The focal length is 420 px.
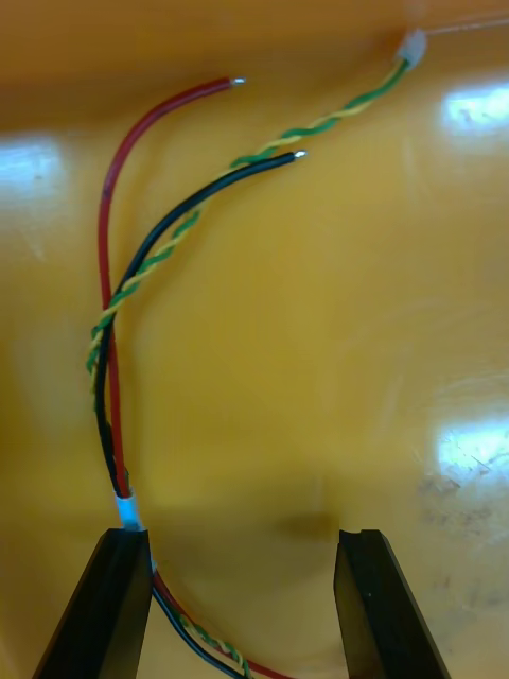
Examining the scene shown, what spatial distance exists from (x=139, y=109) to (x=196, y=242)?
2.7cm

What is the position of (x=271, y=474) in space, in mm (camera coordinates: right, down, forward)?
(7, 34, 104)

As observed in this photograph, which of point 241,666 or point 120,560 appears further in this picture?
point 241,666

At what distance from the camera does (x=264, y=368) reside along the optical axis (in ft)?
0.309

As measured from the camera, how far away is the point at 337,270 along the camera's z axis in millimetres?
87

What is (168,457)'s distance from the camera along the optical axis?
0.102 m

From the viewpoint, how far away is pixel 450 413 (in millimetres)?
99

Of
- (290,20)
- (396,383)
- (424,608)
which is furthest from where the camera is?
(424,608)

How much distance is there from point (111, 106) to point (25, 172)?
0.84 inches

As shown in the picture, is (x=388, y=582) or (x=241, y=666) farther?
(x=241, y=666)

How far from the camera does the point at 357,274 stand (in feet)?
0.287

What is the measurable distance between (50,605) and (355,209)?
0.133 m

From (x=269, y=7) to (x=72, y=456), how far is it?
0.103 meters

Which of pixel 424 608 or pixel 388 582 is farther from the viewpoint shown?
pixel 424 608

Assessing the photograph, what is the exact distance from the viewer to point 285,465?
4.04 inches

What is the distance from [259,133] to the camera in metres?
0.080

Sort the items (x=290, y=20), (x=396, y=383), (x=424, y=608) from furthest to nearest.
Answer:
(x=424, y=608) > (x=396, y=383) > (x=290, y=20)

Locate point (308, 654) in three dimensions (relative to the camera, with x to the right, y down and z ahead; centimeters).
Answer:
(1.9, 9.6, 12.5)

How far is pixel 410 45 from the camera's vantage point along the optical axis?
0.250 ft

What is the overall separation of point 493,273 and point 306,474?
0.062 meters

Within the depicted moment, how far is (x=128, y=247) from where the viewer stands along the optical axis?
0.085m

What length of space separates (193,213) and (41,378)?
0.166 feet

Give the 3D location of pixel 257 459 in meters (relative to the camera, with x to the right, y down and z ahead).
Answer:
(0.003, 0.029, 0.102)
